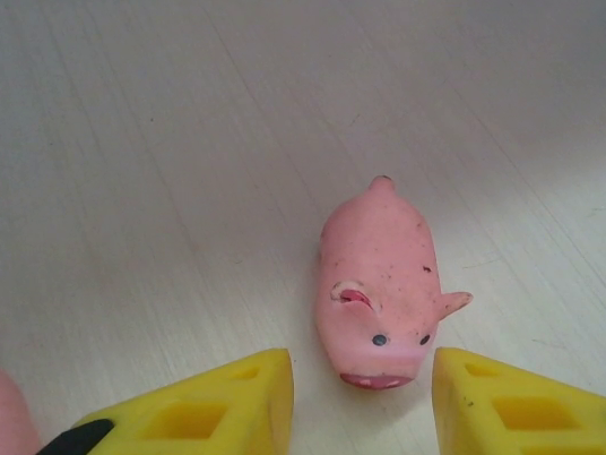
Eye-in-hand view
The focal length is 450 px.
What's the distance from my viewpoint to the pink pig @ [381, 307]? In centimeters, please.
9.6

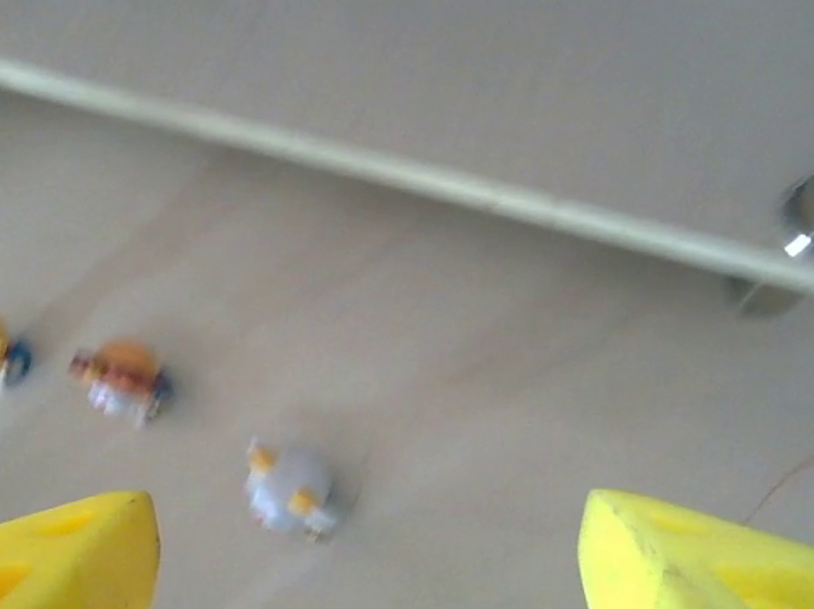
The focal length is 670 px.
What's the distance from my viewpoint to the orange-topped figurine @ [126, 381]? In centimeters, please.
27.0

